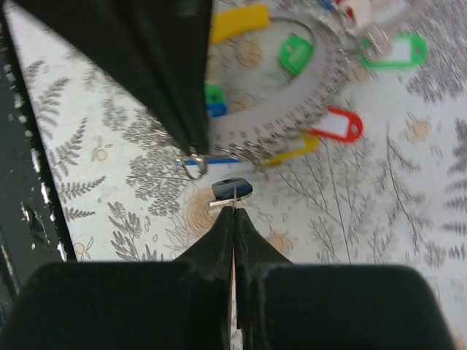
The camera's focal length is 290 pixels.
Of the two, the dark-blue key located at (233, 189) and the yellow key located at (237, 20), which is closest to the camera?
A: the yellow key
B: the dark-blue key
B
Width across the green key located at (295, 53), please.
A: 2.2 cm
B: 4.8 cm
A
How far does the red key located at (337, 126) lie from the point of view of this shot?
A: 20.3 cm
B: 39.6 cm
A
